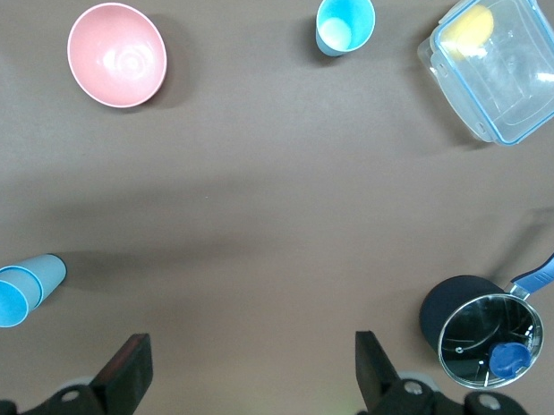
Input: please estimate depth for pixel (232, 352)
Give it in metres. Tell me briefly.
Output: Pixel (232, 352) has a depth from the camera of 0.641 m.
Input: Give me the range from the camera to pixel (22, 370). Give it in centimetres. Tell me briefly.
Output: The estimated depth of pixel (22, 370) from the camera is 64.1 cm.
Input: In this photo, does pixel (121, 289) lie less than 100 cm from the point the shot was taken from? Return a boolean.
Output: True
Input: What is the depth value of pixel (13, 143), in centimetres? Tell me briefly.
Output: Pixel (13, 143) has a depth from the camera of 55.0 cm.
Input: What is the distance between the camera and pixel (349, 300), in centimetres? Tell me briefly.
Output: Measured from the camera, pixel (349, 300) is 62.2 cm away.
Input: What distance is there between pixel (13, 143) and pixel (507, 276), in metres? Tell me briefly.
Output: Measured in 3D, the distance from pixel (13, 143) to pixel (507, 276) is 0.871 m.
